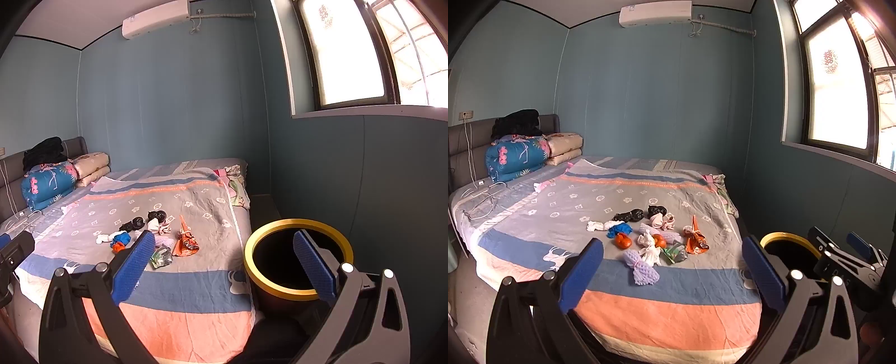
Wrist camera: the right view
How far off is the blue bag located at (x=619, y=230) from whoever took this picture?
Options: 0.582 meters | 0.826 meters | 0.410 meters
0.582 meters
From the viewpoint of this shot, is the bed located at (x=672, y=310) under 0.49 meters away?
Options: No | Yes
Yes
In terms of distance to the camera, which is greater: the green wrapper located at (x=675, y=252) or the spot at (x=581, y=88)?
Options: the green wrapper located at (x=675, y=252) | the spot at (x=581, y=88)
the spot at (x=581, y=88)
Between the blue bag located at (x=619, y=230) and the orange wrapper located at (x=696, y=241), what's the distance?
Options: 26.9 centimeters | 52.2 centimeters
26.9 centimeters
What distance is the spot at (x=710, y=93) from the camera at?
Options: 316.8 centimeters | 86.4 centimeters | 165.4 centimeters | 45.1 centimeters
165.4 centimeters
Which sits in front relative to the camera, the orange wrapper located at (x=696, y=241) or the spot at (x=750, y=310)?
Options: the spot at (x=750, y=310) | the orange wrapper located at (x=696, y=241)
the spot at (x=750, y=310)
